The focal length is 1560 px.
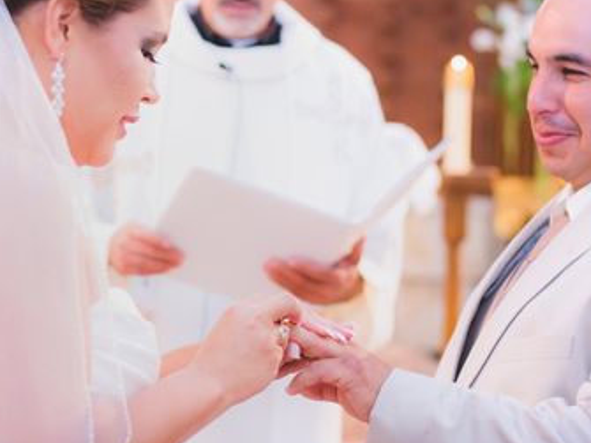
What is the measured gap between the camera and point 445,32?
9.44 meters

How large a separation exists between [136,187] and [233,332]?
6.57 feet

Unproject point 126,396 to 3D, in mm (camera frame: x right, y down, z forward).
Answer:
(-233, 240, 2155)

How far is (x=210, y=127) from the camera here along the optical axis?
422 cm

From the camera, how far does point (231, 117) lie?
423 cm

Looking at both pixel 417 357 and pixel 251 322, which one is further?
pixel 417 357

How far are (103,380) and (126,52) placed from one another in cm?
46

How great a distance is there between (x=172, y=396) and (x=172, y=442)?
0.21 feet

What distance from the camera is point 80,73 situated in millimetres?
2172

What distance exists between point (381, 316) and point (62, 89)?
223 centimetres

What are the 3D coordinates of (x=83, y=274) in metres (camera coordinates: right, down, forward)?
(-0.28, 0.07, 2.09)

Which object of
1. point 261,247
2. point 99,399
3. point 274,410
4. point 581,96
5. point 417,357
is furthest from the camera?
point 417,357

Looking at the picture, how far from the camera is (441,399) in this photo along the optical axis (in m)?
2.29

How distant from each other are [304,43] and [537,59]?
1.77 meters

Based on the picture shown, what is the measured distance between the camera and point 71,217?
6.67ft

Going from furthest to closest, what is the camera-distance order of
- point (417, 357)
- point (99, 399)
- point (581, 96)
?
point (417, 357) → point (581, 96) → point (99, 399)

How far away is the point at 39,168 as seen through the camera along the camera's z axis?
2.04 m

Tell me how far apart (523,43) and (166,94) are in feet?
11.0

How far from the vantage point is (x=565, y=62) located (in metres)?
2.53

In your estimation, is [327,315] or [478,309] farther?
[327,315]

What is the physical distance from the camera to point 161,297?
13.6 ft

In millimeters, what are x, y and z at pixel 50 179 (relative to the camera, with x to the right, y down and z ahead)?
(-320, -55, 2040)
